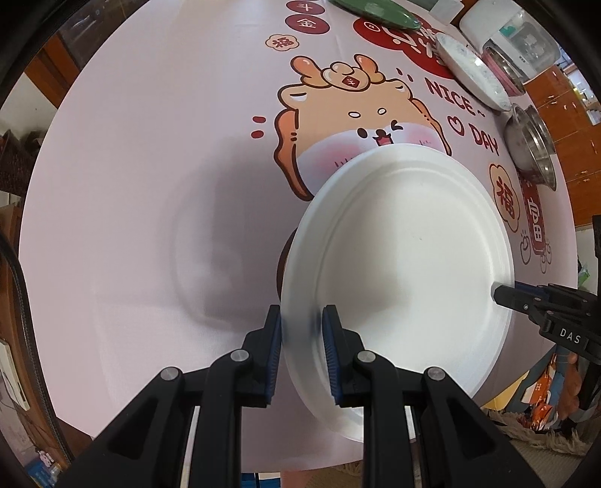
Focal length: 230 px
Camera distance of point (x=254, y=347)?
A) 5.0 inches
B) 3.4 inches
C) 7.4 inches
B
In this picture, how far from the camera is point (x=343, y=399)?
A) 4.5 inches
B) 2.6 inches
B
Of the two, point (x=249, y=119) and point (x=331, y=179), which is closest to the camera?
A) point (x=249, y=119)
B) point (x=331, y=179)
B
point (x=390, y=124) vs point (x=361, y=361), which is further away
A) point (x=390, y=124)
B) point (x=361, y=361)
A
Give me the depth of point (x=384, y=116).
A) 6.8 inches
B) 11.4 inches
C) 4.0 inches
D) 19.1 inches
A
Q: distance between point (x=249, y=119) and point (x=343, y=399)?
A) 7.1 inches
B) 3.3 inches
A
